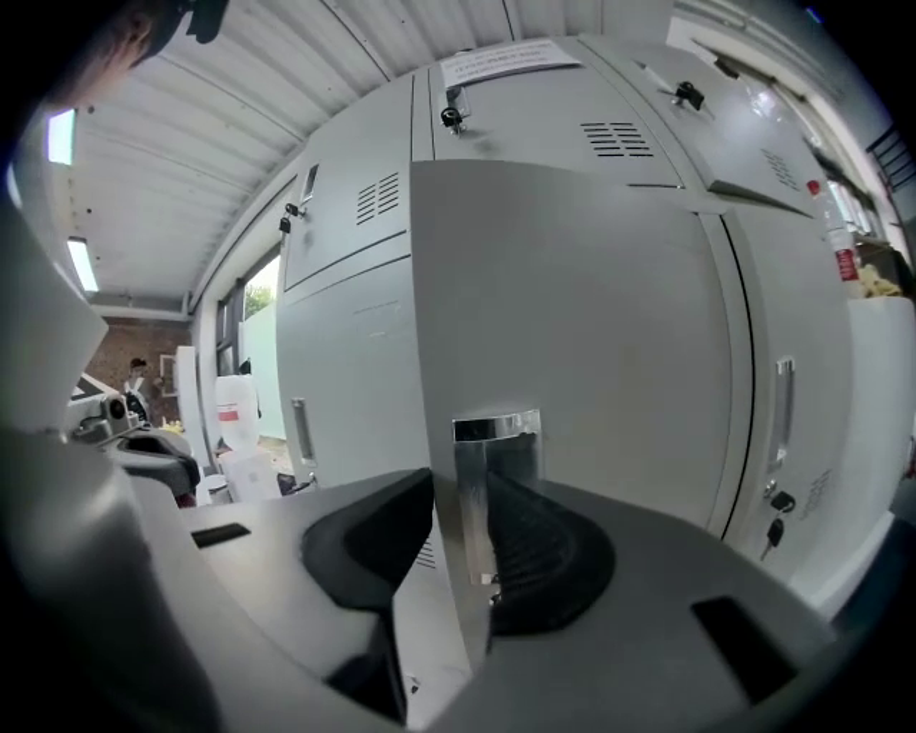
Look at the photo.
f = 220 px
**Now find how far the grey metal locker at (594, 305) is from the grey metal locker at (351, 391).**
26.5 centimeters.

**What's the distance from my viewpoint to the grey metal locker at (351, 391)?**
24.1 centimeters.

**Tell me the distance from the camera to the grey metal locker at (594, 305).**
15.3 centimeters.

